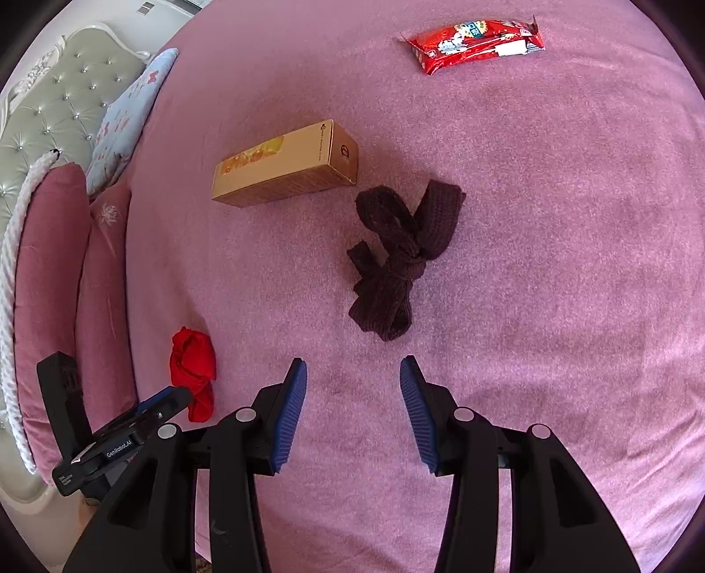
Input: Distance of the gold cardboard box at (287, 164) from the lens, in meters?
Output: I'd estimate 0.158 m.
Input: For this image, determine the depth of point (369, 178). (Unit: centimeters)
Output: 16.6 cm from the camera.
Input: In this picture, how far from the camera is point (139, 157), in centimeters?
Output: The depth is 42.1 cm.
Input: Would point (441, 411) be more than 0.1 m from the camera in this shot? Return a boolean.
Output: false
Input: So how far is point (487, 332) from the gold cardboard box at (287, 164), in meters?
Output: approx 0.158 m
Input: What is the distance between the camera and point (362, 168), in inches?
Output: Its depth is about 6.6 in.
